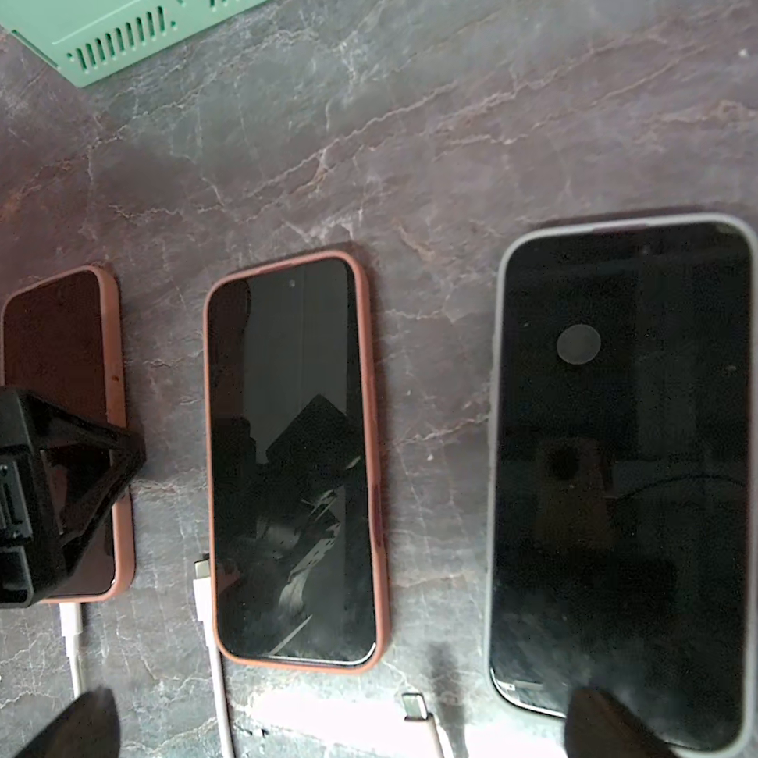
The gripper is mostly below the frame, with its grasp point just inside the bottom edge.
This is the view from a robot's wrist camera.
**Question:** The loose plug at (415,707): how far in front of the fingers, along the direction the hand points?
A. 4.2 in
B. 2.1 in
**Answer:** B. 2.1 in

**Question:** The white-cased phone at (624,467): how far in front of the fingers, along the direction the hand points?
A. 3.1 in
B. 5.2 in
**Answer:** A. 3.1 in

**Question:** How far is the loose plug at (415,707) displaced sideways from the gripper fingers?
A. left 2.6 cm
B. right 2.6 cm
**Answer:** B. right 2.6 cm

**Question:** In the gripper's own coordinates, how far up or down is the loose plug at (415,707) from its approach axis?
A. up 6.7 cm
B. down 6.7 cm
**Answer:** B. down 6.7 cm

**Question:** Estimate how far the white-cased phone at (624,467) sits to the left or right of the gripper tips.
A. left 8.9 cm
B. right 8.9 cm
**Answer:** B. right 8.9 cm

